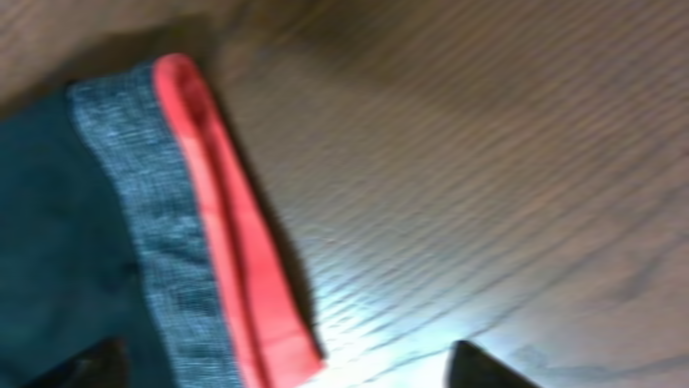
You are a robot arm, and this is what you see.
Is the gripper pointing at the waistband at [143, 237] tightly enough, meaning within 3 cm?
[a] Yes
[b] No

b

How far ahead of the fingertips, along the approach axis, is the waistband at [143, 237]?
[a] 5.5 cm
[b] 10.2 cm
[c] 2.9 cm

b

